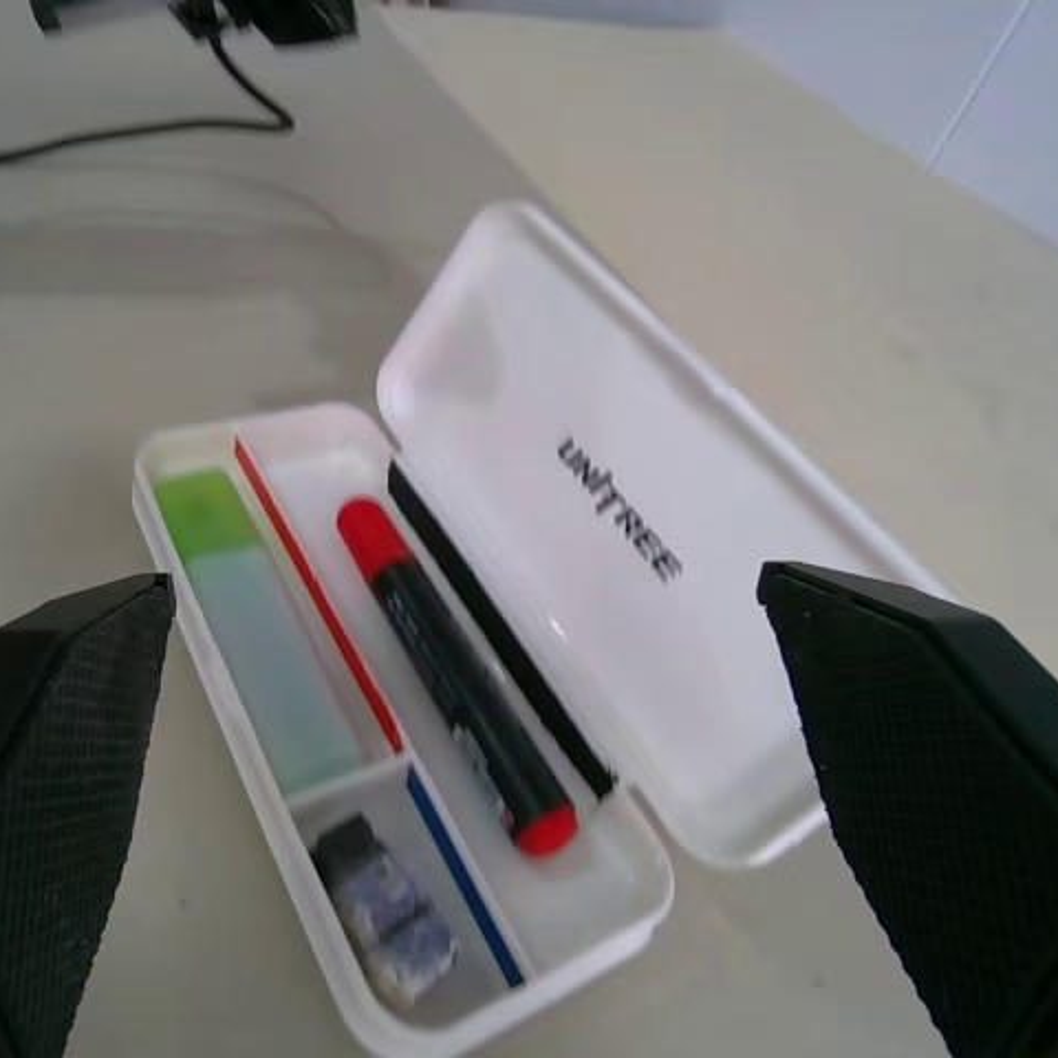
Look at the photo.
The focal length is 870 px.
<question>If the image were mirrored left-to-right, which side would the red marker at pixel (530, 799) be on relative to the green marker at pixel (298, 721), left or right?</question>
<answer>Left.</answer>
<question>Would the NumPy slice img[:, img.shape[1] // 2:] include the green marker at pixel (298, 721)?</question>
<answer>No.</answer>
